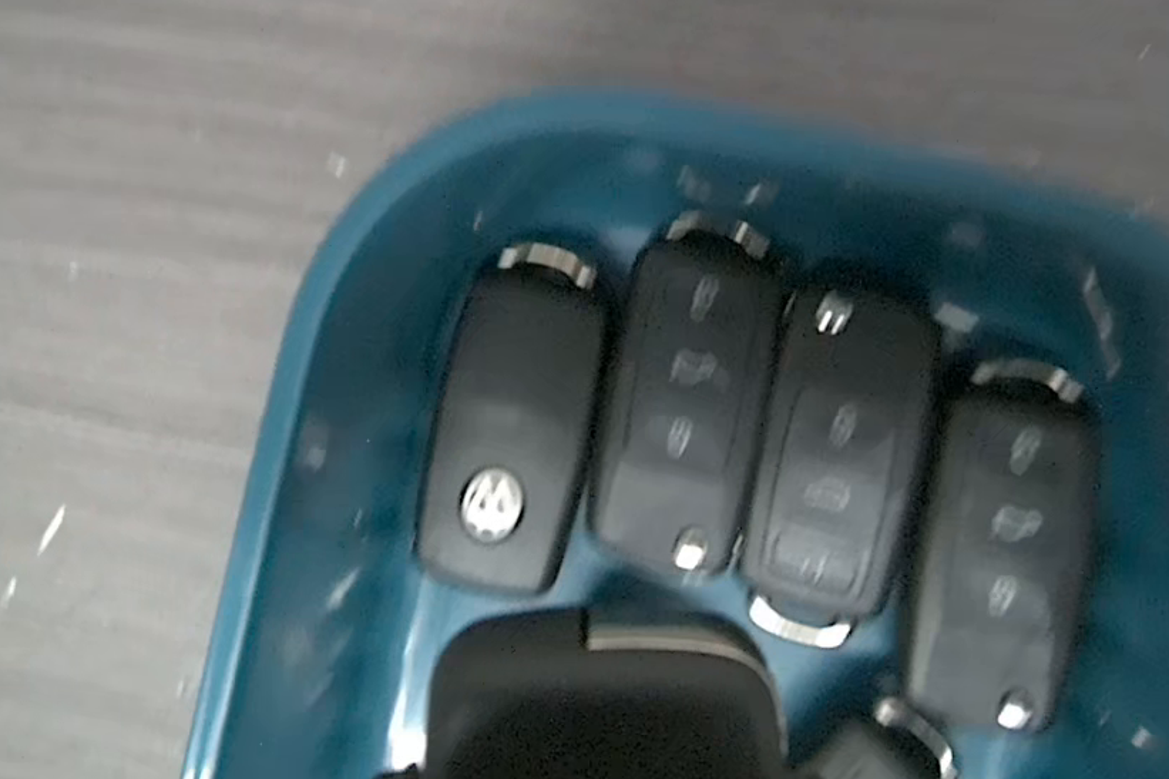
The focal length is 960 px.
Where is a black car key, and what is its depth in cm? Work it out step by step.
Pixel: (501, 484)
Opposite edges: (439, 402), (590, 431)
Size in the image = √((590 − 439)² + (431 − 402)²) = 154 px
Actual size ≈ 3.0 cm
Depth = focal length × actual size ÷ size in the image = 960 × 3.0 ÷ 154 = 18.7 cm
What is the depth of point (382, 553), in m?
0.188
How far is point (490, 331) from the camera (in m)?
0.189
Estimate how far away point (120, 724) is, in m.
0.226
